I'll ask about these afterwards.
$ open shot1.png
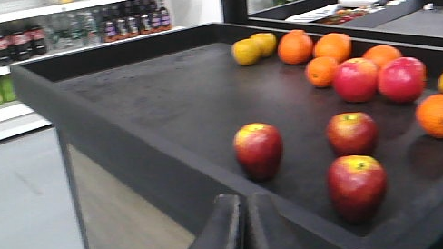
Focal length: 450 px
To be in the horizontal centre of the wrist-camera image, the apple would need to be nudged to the left.
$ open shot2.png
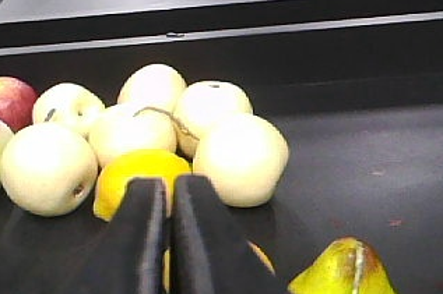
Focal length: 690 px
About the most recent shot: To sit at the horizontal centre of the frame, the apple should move right.
